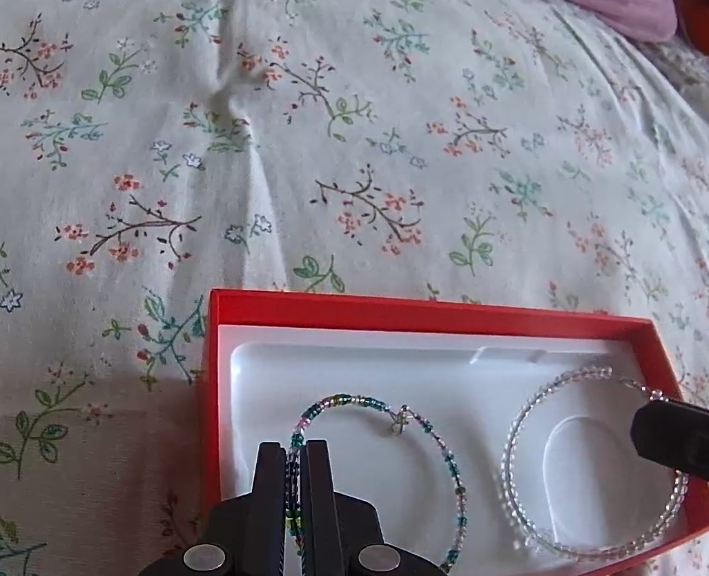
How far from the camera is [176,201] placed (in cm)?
21.5

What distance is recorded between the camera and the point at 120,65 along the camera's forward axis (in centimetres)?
24.5

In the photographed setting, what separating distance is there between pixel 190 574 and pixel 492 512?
113 mm

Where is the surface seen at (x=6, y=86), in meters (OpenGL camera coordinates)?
(-0.199, 0.124, -0.225)

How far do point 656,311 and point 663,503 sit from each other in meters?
0.17

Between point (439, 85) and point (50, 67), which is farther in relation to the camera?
point (439, 85)

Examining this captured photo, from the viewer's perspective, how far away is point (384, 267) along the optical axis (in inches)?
9.30

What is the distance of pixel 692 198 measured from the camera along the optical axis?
38.5 centimetres

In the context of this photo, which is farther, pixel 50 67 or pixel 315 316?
pixel 50 67

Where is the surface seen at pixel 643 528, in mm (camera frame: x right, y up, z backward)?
(113, -87, -151)

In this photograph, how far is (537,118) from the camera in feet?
1.13

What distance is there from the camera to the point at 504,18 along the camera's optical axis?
0.38 metres

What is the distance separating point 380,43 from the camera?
12.27 inches

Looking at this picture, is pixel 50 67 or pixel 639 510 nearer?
pixel 639 510

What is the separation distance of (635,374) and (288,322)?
0.15 m

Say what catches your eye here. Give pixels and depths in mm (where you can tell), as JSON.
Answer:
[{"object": "floral bedspread", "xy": [158, 128], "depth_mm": 238}, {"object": "red box", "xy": [435, 308], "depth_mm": 160}, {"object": "multicoloured beaded bracelet", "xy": [442, 461]}, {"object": "clear beaded bracelet", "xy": [525, 432]}]

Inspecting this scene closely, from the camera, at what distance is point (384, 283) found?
0.759ft

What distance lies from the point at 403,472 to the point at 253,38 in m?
0.26
